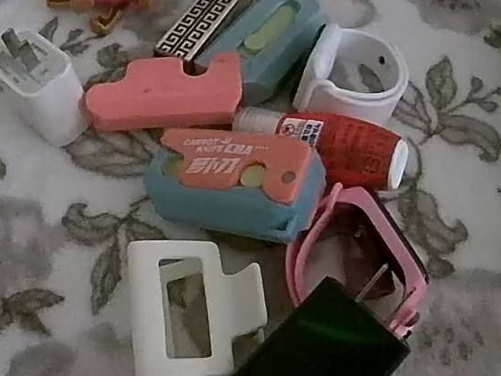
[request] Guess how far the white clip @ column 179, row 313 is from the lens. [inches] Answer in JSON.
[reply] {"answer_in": 8.3}
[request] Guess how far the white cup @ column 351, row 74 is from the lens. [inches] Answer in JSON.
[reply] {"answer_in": 10.0}
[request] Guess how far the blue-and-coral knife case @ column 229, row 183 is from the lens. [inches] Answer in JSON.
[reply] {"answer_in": 8.3}
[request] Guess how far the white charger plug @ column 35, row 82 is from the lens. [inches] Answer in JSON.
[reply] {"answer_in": 8.7}
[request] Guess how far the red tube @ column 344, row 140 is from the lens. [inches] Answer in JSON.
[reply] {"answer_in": 8.5}
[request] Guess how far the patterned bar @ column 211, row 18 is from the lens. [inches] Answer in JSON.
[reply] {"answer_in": 10.2}
